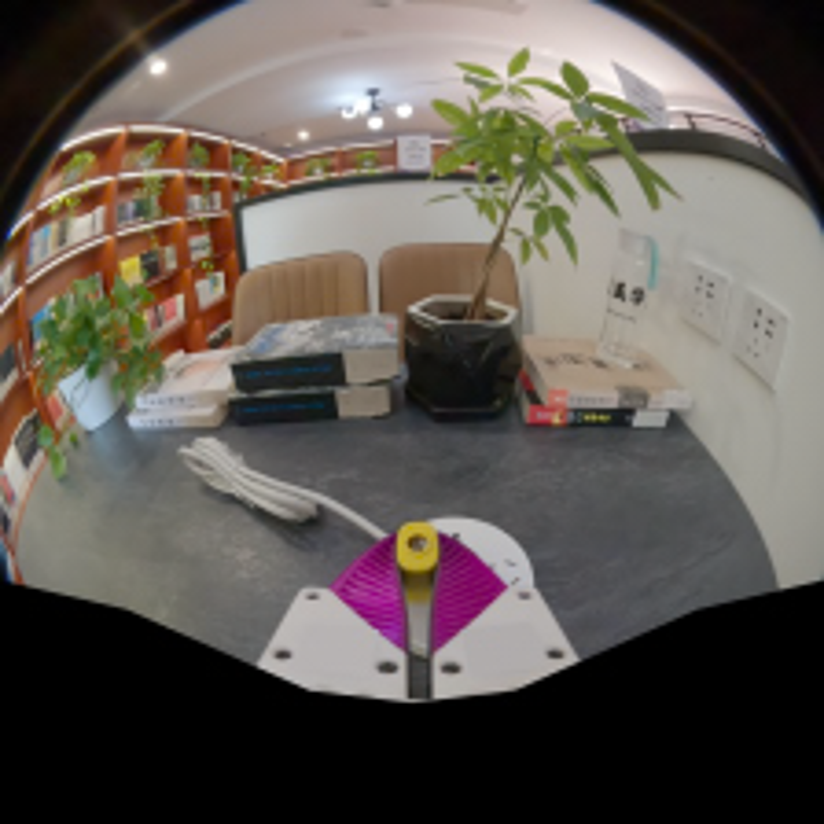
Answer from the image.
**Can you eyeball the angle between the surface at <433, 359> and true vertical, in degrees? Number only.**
2

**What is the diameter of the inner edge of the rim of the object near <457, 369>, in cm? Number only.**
10.8

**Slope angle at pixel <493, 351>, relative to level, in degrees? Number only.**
90

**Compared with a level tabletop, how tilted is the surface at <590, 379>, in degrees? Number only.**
2

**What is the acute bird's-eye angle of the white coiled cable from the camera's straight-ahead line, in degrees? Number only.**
66

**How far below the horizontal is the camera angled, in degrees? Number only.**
34

